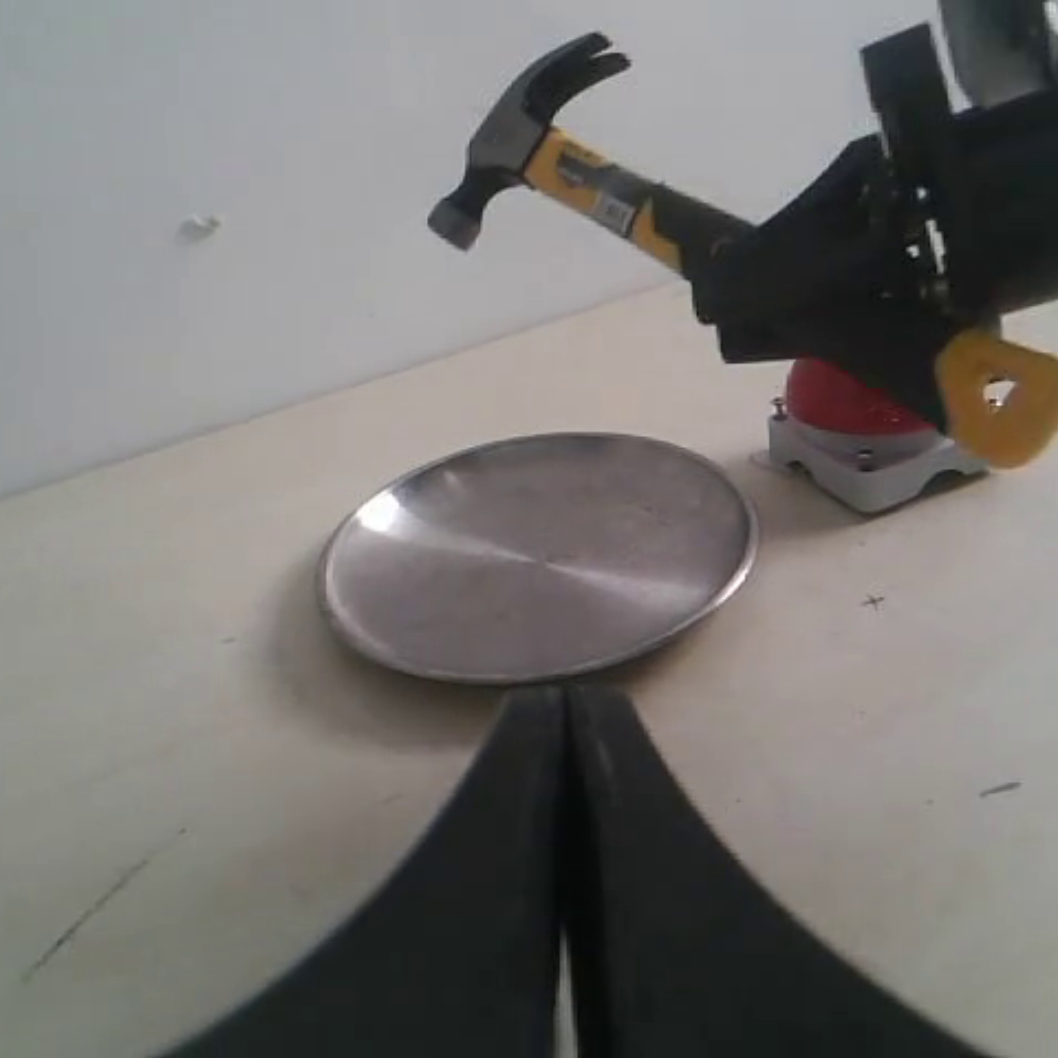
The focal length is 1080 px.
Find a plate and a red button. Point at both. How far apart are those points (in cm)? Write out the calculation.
Plate: at (534, 554), depth ≈ 52.0 cm
Red button: at (843, 402), depth ≈ 51.1 cm
Gap in the image plane ≈ 16.2 cm
Depth gap = 52.0 - 51.1 = 0.9 cm
Straight-line distance = √(gap in the image plane² + depth gap²) = √(16.2² + 0.9²) = 16.2 cm
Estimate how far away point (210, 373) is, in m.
0.690
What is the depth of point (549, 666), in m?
0.439
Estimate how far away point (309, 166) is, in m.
0.667
